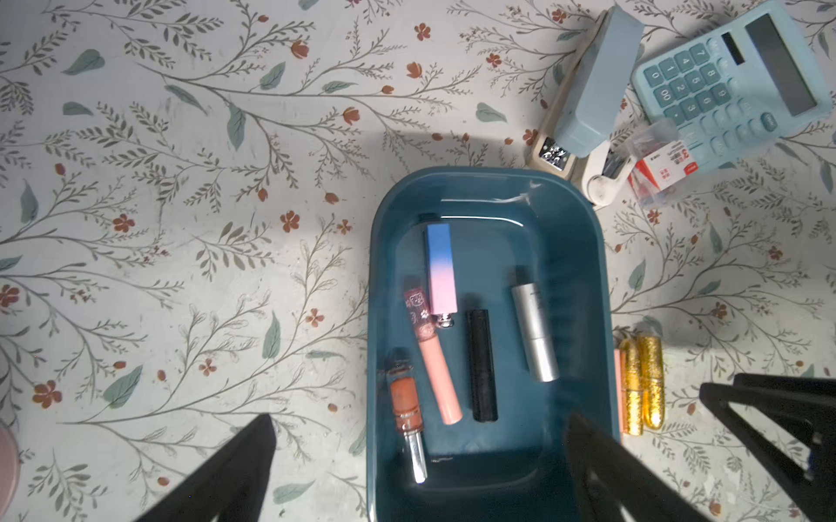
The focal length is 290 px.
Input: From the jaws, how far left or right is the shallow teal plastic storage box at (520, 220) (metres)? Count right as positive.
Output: 0.092
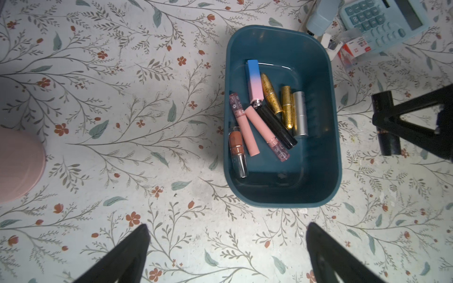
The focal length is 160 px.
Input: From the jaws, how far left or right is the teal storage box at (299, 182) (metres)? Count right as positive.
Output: 0.125
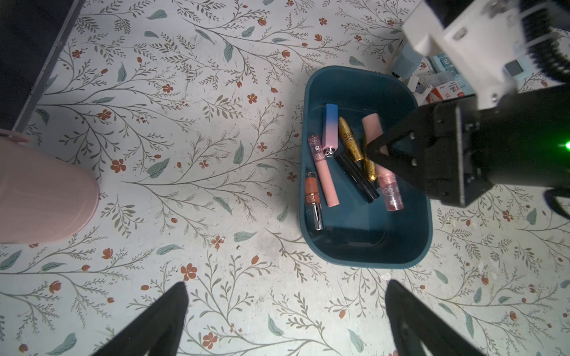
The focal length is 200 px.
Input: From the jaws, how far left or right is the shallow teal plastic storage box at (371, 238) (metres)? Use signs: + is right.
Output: 0.126
